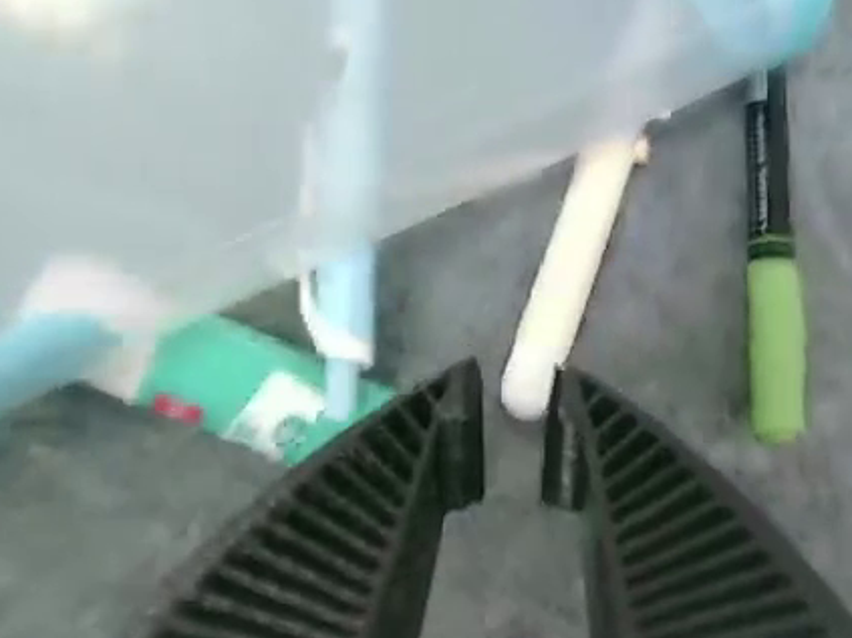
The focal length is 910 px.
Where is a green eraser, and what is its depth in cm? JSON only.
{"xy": [244, 393], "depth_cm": 17.1}
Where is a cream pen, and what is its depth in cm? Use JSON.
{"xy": [573, 260], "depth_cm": 19.8}
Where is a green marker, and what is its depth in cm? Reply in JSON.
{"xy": [768, 272], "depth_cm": 20.9}
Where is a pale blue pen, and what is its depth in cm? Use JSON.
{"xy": [355, 69], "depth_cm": 19.6}
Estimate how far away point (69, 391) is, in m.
0.170
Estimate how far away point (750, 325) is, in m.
0.212
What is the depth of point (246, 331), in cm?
17.5
